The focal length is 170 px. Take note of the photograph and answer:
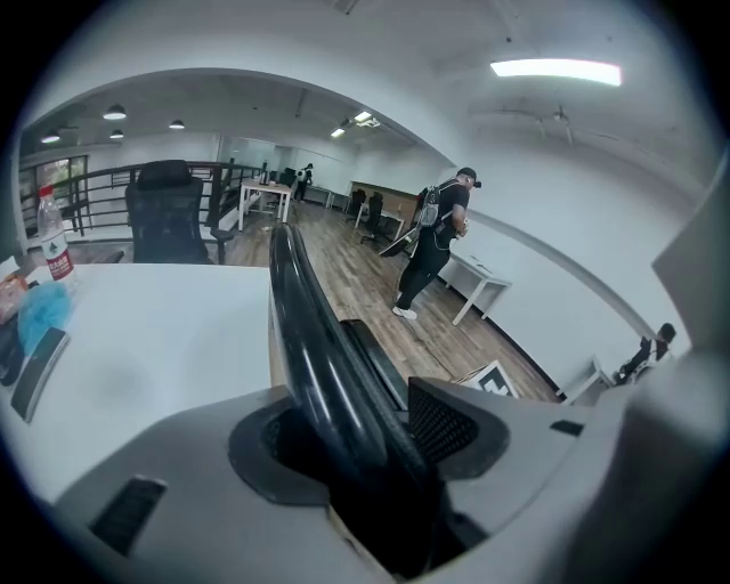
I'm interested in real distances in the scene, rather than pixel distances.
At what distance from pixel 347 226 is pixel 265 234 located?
2741 millimetres

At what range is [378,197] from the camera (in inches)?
142.87

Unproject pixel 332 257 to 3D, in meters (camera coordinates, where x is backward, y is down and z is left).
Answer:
(-2.663, -0.602, 0.558)

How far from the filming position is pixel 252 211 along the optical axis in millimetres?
3465

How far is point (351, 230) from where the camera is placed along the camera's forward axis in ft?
15.001

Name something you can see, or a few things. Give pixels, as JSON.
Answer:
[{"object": "backrest", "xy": [325, 354]}]

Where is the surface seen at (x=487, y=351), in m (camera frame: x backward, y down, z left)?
(-1.863, 0.718, -1.510)

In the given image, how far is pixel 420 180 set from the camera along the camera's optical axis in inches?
140.50

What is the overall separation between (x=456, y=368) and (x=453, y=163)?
352.7 cm

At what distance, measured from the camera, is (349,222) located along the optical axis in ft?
17.859

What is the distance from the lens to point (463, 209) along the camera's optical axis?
1268 millimetres

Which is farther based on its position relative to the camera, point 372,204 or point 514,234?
point 372,204

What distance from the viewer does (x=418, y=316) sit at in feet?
6.569

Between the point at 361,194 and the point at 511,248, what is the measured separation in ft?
14.350

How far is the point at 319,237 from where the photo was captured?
10.747 ft

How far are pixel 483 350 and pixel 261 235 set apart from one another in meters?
3.657

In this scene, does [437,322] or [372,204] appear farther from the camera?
[372,204]

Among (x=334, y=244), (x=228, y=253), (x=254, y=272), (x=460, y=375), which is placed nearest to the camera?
(x=254, y=272)
